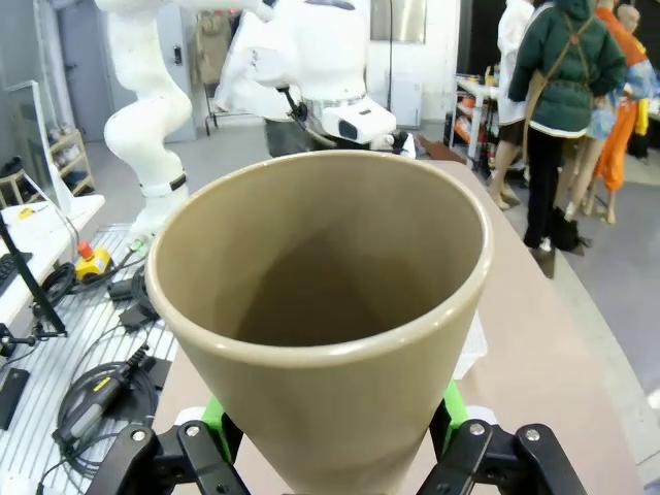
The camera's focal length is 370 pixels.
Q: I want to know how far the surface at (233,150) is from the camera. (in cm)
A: About 326.7 centimetres
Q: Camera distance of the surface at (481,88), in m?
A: About 2.550 metres
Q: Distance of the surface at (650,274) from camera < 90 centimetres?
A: No
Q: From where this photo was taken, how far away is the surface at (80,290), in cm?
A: About 74.1 centimetres
